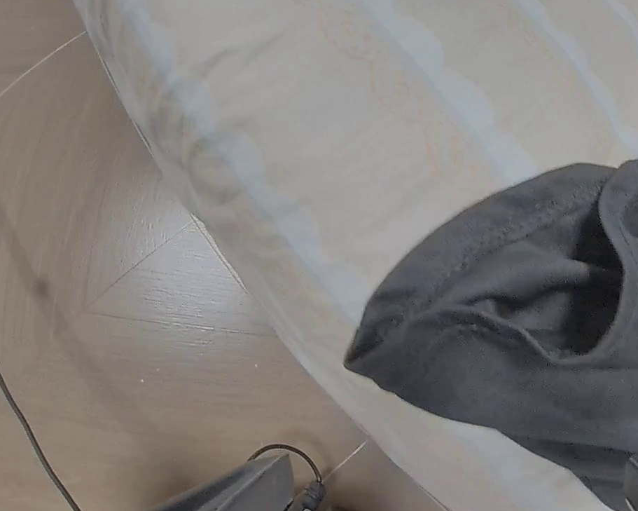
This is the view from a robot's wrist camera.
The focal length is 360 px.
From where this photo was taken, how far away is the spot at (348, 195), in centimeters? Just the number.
11.5
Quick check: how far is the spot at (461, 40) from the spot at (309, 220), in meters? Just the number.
0.091
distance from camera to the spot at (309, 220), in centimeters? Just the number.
11.9
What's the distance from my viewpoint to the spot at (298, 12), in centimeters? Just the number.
12.0
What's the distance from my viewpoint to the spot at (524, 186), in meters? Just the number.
0.113
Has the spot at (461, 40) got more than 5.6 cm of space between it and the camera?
yep
